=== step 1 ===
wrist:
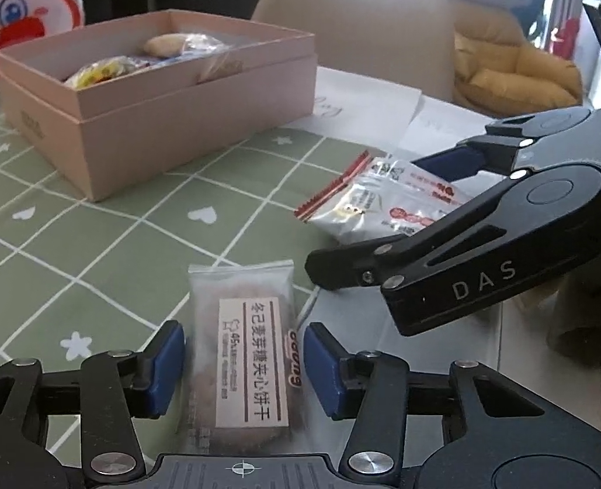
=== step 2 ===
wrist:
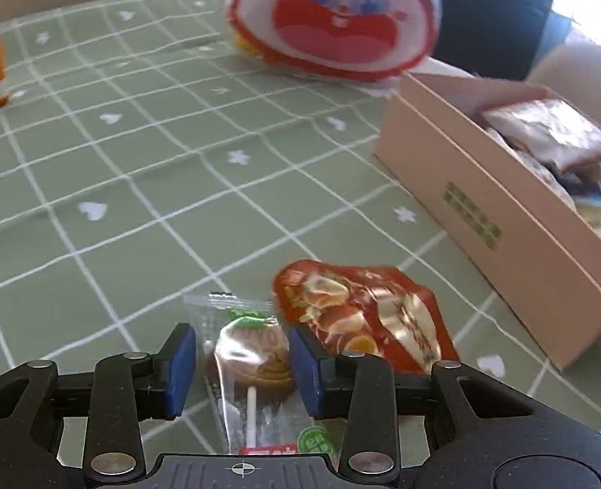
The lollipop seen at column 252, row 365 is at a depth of 14 centimeters.
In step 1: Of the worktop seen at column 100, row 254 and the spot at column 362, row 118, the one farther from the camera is the spot at column 362, row 118.
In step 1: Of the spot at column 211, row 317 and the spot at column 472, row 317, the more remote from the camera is the spot at column 472, row 317.
